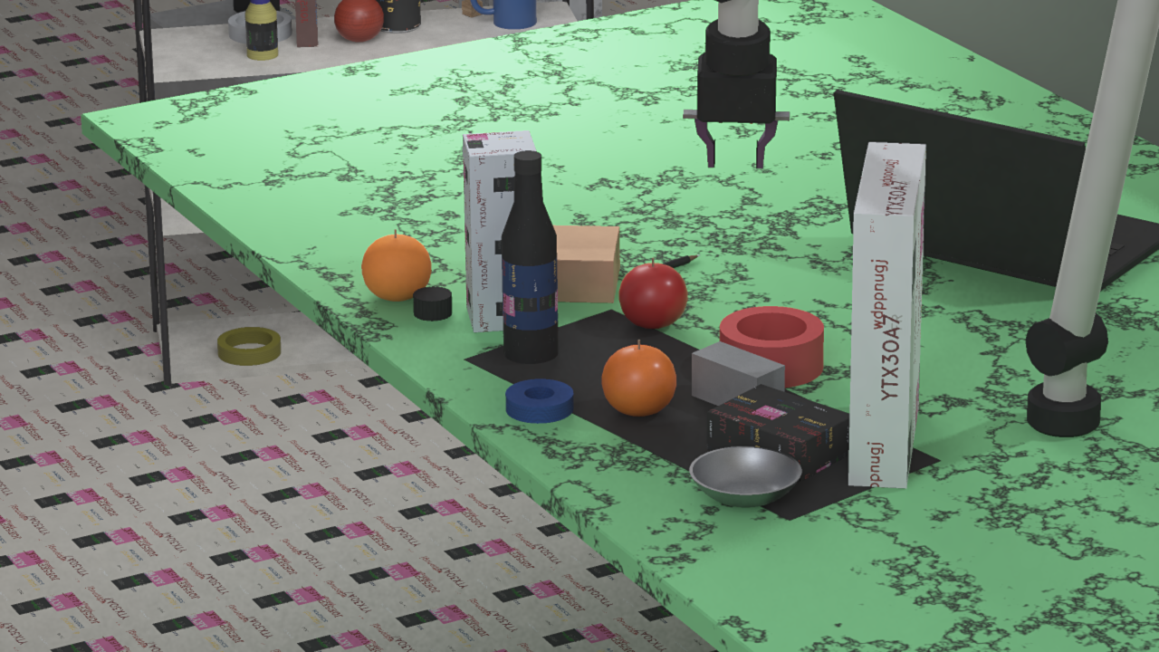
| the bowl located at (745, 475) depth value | 12.7 feet |
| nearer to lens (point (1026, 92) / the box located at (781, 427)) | The box located at (781, 427) |
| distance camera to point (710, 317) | 14.0 feet |
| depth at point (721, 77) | 13.9 feet |
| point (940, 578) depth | 12.1 feet |
